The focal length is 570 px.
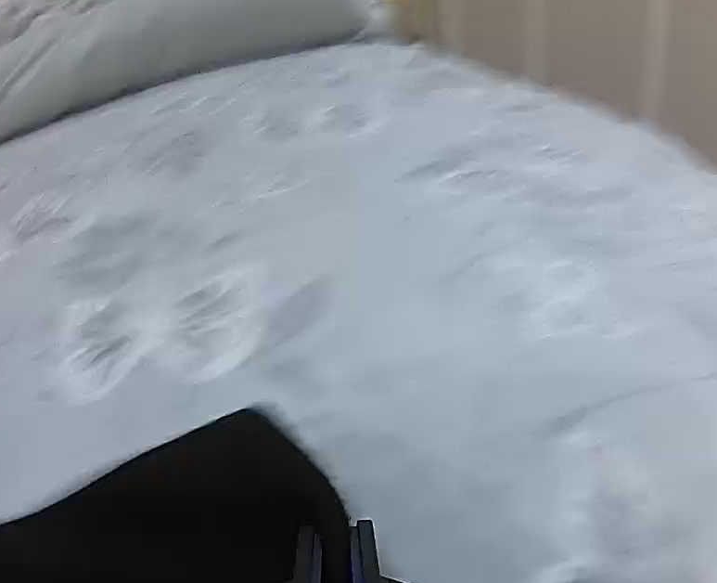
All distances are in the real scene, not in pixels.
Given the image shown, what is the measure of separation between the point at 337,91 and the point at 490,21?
117.2 cm

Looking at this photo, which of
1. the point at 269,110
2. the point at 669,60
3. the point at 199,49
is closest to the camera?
the point at 269,110

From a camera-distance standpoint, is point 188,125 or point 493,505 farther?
point 188,125

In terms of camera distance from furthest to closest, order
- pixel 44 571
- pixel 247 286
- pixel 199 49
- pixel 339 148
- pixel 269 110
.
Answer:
pixel 199 49
pixel 269 110
pixel 339 148
pixel 247 286
pixel 44 571

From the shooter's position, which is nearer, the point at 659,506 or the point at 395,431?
the point at 659,506

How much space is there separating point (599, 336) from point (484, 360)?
0.191 feet

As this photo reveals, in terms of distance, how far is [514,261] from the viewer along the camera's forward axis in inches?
11.78

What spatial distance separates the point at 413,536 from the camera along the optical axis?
6.83 inches

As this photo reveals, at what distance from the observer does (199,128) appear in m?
0.542

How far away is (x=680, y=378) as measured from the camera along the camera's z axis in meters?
0.221

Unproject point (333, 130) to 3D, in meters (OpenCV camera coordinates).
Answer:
(-0.020, -0.140, 0.485)

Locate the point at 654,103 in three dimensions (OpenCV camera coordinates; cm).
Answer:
(62.6, -42.9, 108.0)

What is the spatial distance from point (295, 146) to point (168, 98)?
0.309 metres

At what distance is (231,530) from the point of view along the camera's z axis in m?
0.166

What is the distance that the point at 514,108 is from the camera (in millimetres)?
514

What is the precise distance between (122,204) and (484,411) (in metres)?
0.323

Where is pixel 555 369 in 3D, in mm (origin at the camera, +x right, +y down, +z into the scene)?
(83, 31, 231)

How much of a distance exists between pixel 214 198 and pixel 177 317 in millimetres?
137

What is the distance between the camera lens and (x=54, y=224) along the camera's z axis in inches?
16.07

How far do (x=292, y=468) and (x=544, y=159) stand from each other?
0.318 m

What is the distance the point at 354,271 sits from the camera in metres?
0.299

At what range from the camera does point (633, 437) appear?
0.650ft

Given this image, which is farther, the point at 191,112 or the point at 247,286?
the point at 191,112
